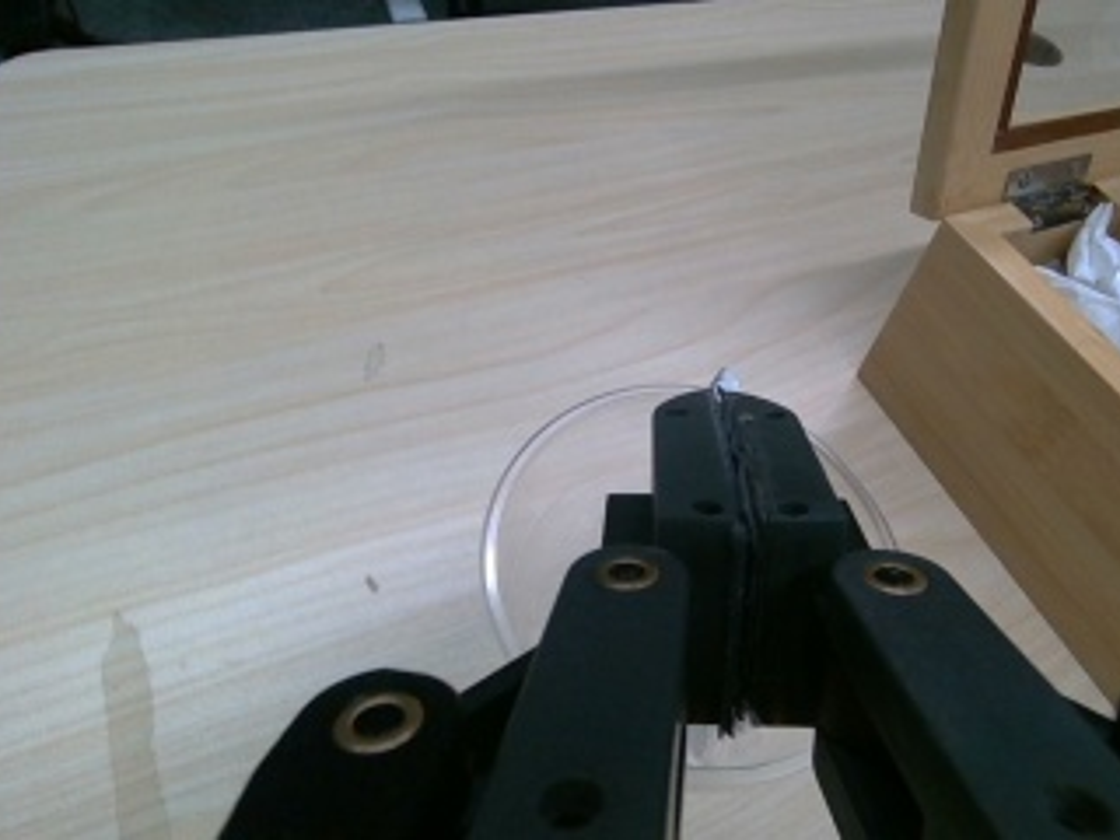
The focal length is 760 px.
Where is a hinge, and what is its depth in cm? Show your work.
Location: (1048, 190)
Endpoints: (1046, 166), (1060, 223)
Span in the image = sqrt((1060 - 1046)^2 + (223 - 166)^2) = 59 px
Physical span: about 1.9 cm
Distance = focal length * physical span / span in the image = 760 * 1.9 / 59 = 24.5 cm
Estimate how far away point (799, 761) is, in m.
0.20
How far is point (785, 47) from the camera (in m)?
0.44
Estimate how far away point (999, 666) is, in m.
0.06
